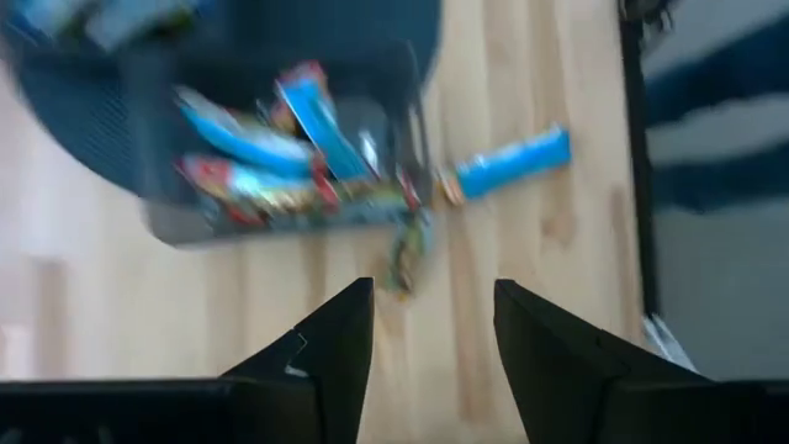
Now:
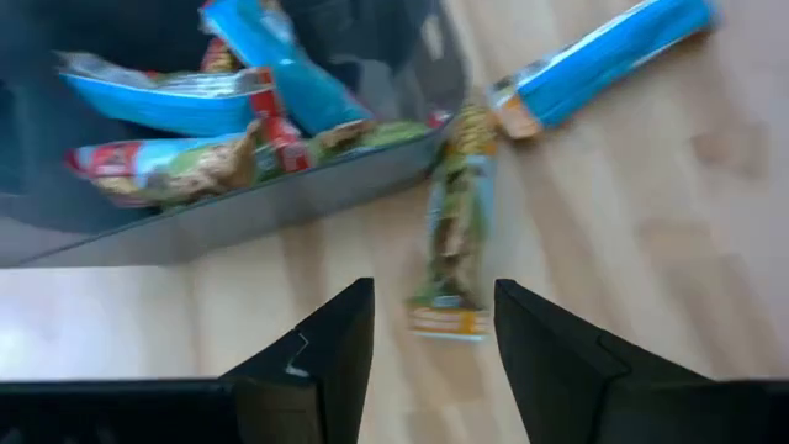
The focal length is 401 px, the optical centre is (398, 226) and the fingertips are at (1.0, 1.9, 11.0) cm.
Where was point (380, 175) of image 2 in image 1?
[372, 216]
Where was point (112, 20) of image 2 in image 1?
[214, 72]
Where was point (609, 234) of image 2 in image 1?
[486, 265]
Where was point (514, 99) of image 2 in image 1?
[455, 179]
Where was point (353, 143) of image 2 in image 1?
[362, 195]
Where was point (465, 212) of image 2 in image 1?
[413, 241]
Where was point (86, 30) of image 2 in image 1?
[194, 72]
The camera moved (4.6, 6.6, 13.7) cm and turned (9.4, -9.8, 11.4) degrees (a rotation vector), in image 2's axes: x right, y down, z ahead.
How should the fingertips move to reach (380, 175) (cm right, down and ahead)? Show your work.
In image 1: (372, 216)
Lens distortion: small
Without the rotation = (372, 216) rotated by (-9.4, 9.8, -11.4) degrees = (446, 280)
Parallax in y = 280 - 175 = 105 px
Pixels from centre = 280 - 226 = 54 px
Depth = (focal length × move down - pixels from centre × move ahead) / parallax = (401 × 6.6 - 54 × 13.7) / 105 = (2646.6 - 739.8) / 105 = 1906.8 / 105 = 18.2 cm
Right of the camera = (x - centre x) × depth / focal length = (380 - 398) × 18.2 / 401 = -0.8 cm
Down from the camera = (y - centre y) × depth / focal length = (175 - 226) × 18.2 / 401 = -2.3 cm
From the fingertips = (right, down, depth) - fingertips = (-0.8, -2.3, 18.2) - (1.0, 1.9, 11.0) = (-1.8, -4.2, 7.2) cm
Would closing now pinch that exact spot? no
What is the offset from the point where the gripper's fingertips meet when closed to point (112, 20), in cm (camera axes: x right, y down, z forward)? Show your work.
In image 1: (214, 72)
Lens distortion: small
Without the rotation = (214, 72) rotated by (-9.4, 9.8, -11.4) degrees = (279, 179)
Parallax in x = 279 - 112 = 167 px
Pixels from centre = 279 - 398 = -119 px
Depth = (focal length × move right - pixels from centre × move ahead) / parallax = (401 × 4.6 - (-119) × 13.7) / 167 = (1844.6 - (-1630.3)) / 167 = 3474.9 / 167 = 20.8 cm
Right of the camera ≈ -15.0 cm
Down from the camera ≈ -10.8 cm
From the fingertips = (right, down, depth) - fingertips = (-15.0, -10.8, 20.8) - (1.0, 1.9, 11.0) = (-16.0, -12.7, 9.8) cm
Would closing now pinch that exact spot? no
